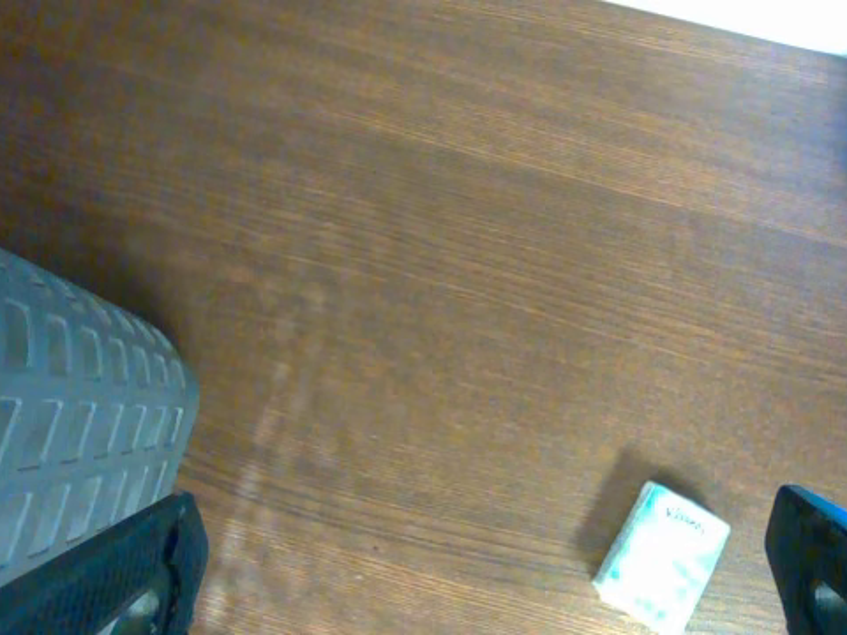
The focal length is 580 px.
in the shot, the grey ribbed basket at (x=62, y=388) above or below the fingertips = Above
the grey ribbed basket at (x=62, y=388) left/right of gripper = Left
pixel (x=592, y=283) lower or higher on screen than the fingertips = Higher
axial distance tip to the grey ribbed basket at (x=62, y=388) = 11.8 cm
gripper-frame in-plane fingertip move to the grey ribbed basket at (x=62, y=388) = Left by 16.9 cm, down by 5.1 cm
